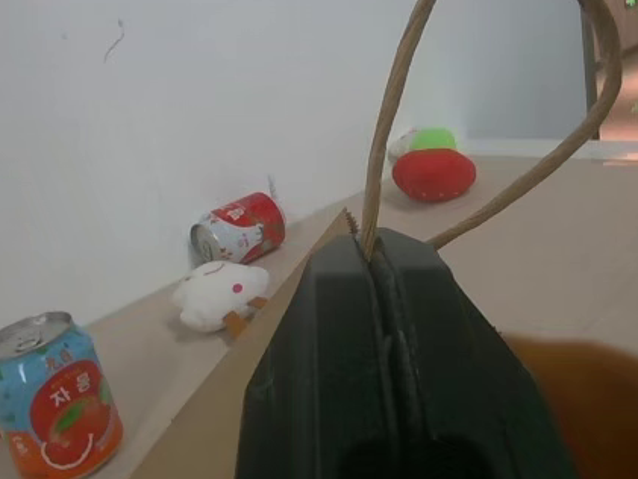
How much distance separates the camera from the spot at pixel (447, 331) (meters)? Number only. 0.068
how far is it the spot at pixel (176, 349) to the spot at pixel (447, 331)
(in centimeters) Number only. 47.1
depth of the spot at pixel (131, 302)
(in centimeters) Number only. 61.6
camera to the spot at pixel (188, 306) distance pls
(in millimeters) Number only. 497
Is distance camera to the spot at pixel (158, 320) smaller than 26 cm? No
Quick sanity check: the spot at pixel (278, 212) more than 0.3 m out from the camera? Yes
